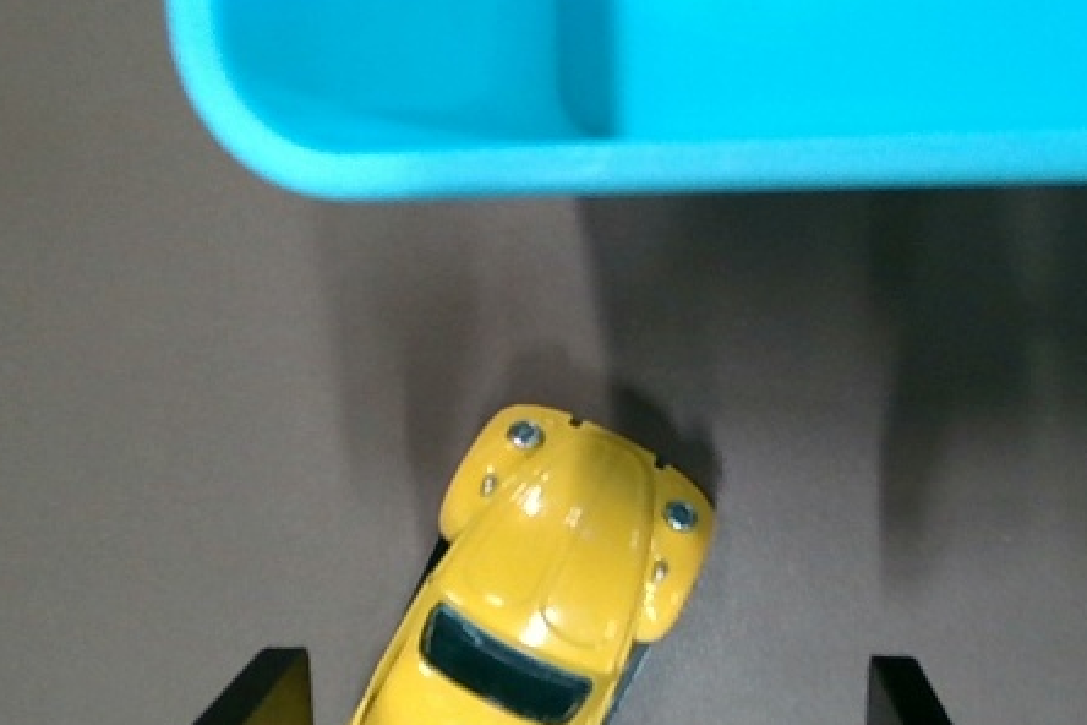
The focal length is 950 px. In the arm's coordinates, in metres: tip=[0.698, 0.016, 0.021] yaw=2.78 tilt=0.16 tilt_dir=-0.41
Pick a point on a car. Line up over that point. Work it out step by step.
Car: at (520, 689)
Where the gripper would land: (597, 674)
Error right in the picture ≈ -0.013 m
Error up in the picture ≈ -0.001 m
Picture right, in the arm's axes = (cos(yaw), sin(yaw)) = (cos(2.78), sin(2.78)) = (-0.935, 0.354)
Picture up, in the arm's axes = (-sin(yaw), cos(yaw)) = (-0.354, -0.935)
Move = error right × picture right + error up × picture up = -0.013 × (-0.935, 0.354) + (-0.001) × (-0.354, -0.935) = (0.013, -0.004) m
Goal = tip + move = (0.698, 0.016) + (0.013, -0.004) = (0.711, 0.012) m
Length of the move = √(0.013² + (-0.004)²) = 0.014 m
Lined up to begin with (within 0.02 m)? 0.014 < 0.02, so yes
